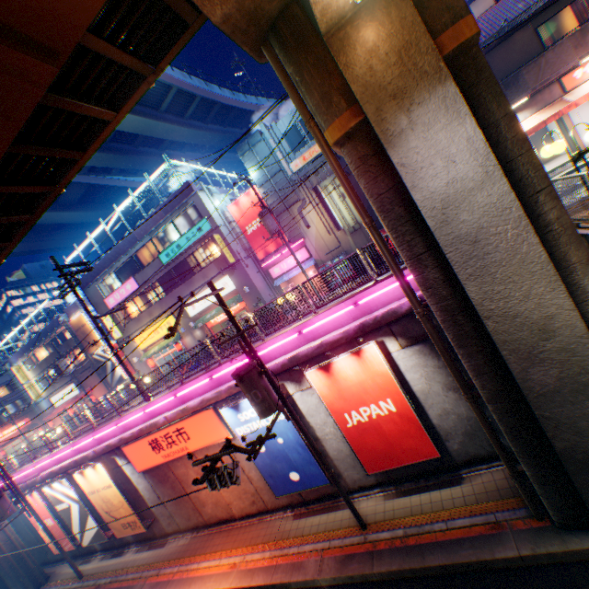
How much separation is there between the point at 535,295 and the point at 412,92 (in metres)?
4.62

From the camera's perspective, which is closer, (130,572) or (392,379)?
(392,379)

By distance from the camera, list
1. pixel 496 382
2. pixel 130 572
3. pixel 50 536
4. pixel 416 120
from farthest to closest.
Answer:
pixel 50 536, pixel 130 572, pixel 496 382, pixel 416 120

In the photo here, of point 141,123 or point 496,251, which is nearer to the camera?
point 496,251

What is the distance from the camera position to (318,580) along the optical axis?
378 inches

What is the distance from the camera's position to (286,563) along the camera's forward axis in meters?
10.7

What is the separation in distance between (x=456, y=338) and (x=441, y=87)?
5.16 meters

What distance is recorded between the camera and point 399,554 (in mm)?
8812

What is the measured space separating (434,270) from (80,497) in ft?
71.5

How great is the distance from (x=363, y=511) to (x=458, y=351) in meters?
7.78

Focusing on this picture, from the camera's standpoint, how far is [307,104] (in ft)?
21.7

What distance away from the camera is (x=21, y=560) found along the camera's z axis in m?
19.0

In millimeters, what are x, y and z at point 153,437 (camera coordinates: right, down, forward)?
(-6821, 6909, 14219)

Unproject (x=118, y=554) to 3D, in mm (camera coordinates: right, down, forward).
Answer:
(-10445, 15408, 17453)

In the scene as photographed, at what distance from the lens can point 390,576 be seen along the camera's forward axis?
8680mm

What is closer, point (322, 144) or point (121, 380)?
point (322, 144)

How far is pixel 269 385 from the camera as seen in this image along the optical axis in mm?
8961

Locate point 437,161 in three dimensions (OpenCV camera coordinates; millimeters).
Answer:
(2790, -2593, 5742)

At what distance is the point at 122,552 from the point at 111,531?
4.62 ft

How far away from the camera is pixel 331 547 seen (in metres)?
10.3

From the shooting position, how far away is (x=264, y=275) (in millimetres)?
24109

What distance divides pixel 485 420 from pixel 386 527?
5399 millimetres

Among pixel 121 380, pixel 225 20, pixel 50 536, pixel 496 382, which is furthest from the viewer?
pixel 121 380
